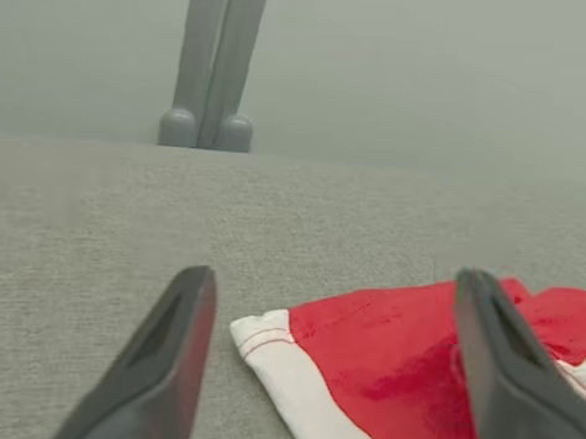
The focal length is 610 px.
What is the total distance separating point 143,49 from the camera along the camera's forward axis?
63.9 centimetres

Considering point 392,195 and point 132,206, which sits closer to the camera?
point 132,206

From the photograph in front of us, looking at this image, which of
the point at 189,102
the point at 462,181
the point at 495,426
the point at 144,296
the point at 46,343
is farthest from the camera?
the point at 189,102

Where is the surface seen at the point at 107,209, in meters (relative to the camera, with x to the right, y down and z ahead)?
(-0.098, -0.006, 0.325)

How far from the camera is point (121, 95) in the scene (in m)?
0.664

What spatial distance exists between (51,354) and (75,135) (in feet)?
1.578

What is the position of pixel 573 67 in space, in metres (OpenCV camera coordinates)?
(0.373, -0.203, 0.797)

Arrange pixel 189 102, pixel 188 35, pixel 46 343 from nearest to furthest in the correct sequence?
1. pixel 46 343
2. pixel 188 35
3. pixel 189 102

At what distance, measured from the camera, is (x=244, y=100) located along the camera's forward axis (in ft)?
2.331

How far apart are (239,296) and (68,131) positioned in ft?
1.498

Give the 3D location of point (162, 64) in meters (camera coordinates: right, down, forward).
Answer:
(-0.137, -0.164, 0.654)

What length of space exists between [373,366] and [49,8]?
1.631ft

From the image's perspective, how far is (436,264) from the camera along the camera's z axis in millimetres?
359

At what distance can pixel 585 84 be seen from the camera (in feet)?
2.686

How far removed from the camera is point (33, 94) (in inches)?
25.10

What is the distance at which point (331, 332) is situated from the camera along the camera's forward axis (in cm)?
27.8

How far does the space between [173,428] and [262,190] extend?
303 millimetres

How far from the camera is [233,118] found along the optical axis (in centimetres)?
71.8

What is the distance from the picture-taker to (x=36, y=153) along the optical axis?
1.163ft

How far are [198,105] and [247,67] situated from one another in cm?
7.1

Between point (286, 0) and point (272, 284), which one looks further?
point (286, 0)

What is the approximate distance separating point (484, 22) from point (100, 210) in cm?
56.4

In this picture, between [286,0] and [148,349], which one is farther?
[286,0]
